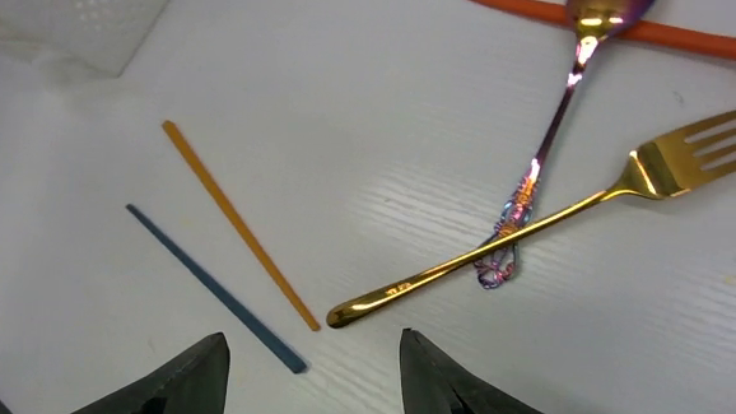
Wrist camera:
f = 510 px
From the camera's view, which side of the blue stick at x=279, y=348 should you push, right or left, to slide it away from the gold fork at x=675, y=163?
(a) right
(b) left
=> a
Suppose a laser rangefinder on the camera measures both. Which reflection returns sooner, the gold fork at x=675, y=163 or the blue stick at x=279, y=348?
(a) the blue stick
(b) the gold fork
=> b
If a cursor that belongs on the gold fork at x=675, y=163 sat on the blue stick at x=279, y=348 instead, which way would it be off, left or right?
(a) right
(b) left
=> b
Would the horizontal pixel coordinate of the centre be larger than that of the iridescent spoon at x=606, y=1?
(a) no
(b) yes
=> a
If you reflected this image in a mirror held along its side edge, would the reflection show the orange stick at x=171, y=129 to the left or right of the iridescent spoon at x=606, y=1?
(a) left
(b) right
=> b
